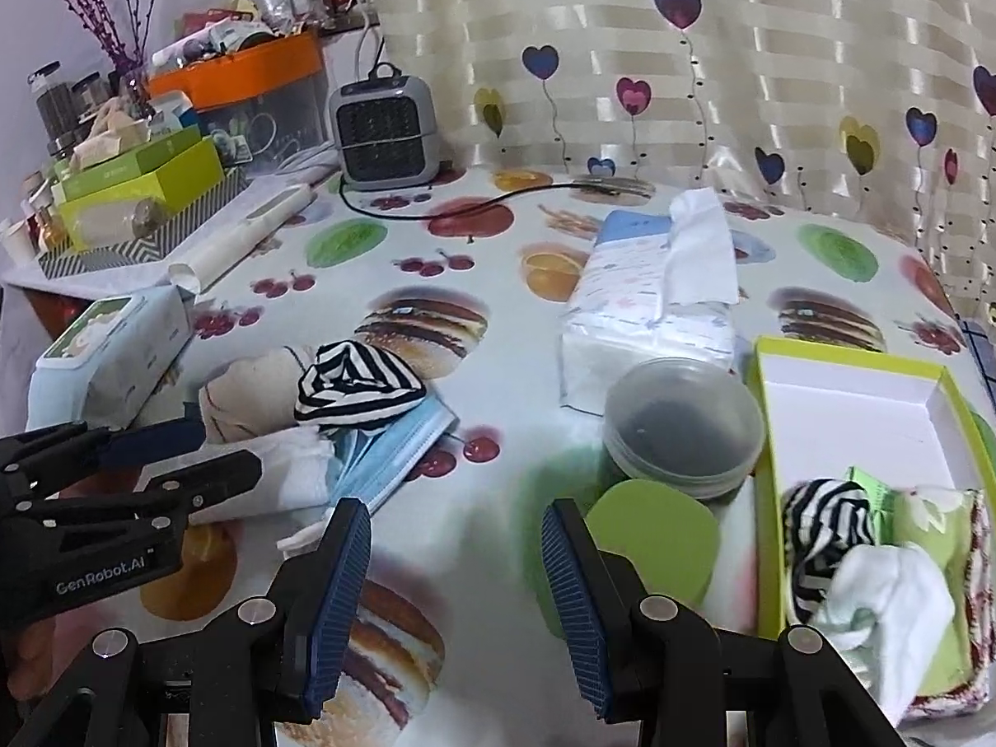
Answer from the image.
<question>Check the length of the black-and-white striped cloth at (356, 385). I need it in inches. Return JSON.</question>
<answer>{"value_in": 2.7}</answer>
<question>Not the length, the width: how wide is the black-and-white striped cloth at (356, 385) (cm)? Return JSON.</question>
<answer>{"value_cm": 4.4}</answer>
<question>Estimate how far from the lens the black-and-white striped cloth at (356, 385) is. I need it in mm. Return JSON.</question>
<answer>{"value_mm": 257}</answer>
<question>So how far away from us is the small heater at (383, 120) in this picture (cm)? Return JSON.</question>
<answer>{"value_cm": 50.7}</answer>
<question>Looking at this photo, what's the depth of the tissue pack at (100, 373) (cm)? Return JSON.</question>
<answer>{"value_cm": 28.7}</answer>
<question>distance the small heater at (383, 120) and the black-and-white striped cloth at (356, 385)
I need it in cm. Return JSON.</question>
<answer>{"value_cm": 38.7}</answer>
